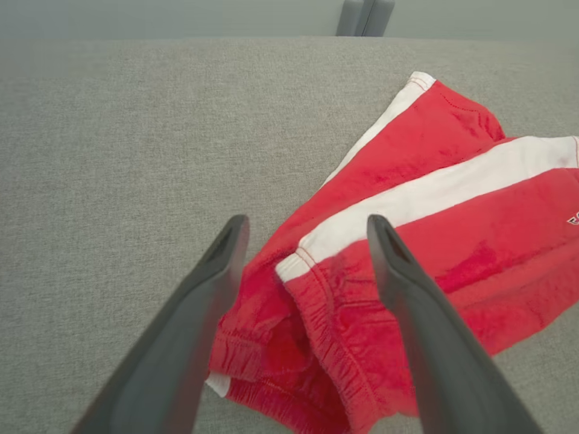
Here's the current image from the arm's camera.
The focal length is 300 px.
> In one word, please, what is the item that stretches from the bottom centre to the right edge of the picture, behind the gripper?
Clothing
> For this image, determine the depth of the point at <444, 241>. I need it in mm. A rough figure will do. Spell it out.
one hundred sixty-six millimetres
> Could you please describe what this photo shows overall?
A crumpled red garment with white stripes lies on a plain grey surface, mostly on the right side of the view. Two blurry grey gripper fingers reach in from the bottom of the picture. The edge of the grey surface can be seen near the top.
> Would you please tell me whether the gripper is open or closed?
It is open.
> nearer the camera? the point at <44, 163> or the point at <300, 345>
the point at <300, 345>
